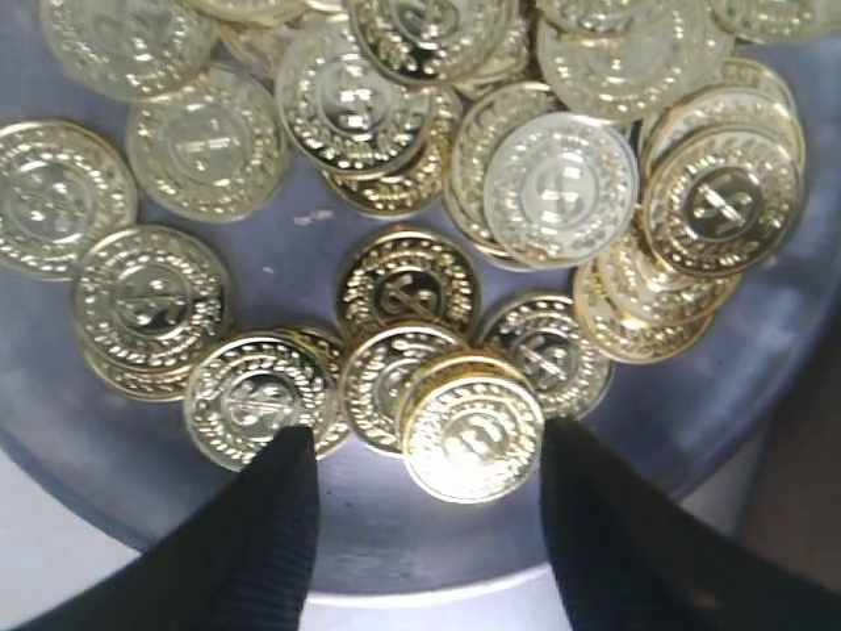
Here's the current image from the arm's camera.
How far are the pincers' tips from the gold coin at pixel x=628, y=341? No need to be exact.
around 6 cm
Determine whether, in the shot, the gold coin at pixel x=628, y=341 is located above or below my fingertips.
above
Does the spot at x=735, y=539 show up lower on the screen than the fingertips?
yes
